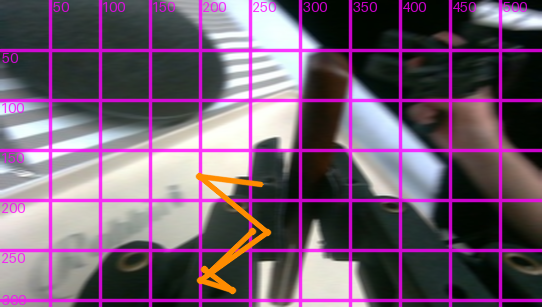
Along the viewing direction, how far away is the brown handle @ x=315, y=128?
8.0 centimetres.

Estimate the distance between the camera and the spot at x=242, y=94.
34.8 centimetres.

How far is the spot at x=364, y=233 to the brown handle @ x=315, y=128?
3.2 centimetres.

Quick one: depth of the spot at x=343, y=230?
8.0 centimetres.

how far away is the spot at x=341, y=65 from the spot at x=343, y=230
4.6 centimetres.

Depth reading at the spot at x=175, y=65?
30.2 centimetres.

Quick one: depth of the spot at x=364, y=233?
7.4 centimetres.

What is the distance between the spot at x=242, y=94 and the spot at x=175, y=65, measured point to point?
8.5 centimetres.

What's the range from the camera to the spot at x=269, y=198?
7.8 centimetres.

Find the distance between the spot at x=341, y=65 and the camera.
7.5 centimetres.

